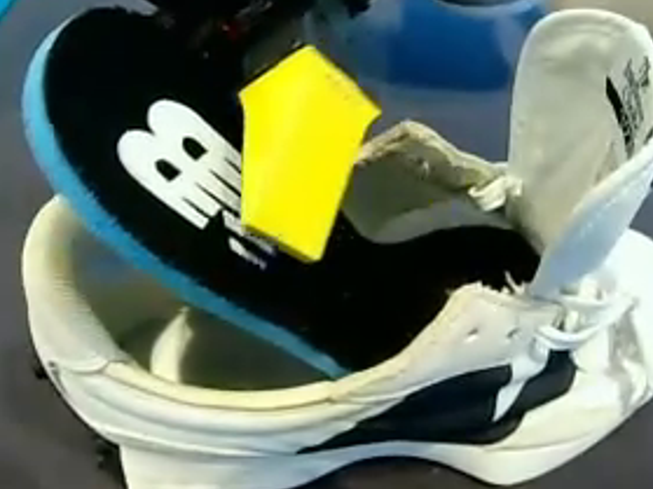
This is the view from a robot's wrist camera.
how far away is the point at (x=546, y=310) from the camera in this shot
I need it in millimetres.
Answer: 121
Next: the point at (x=22, y=324) or the point at (x=29, y=193), which is closer to the camera?
Answer: point at (x=22, y=324)
Find the distance between the point at (x=464, y=164) and the camera. I need it in millimetres.
Answer: 149
